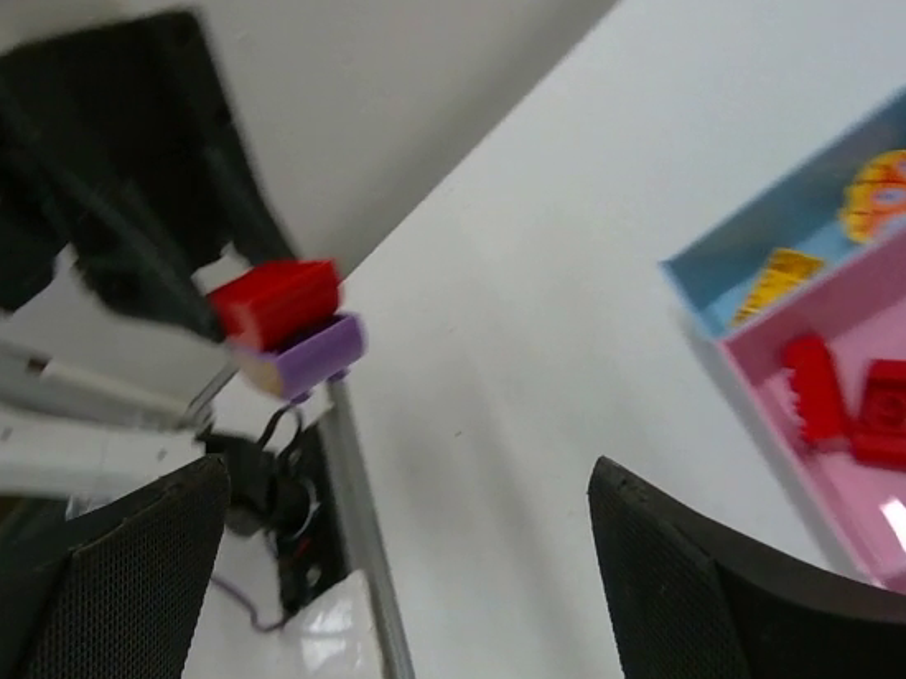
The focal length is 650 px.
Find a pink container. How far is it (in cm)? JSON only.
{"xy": [890, 304], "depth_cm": 38.7}
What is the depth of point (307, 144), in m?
0.743
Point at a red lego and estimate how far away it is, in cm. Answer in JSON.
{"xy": [898, 393], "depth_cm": 35.6}
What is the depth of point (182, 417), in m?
0.974
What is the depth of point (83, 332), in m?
0.848
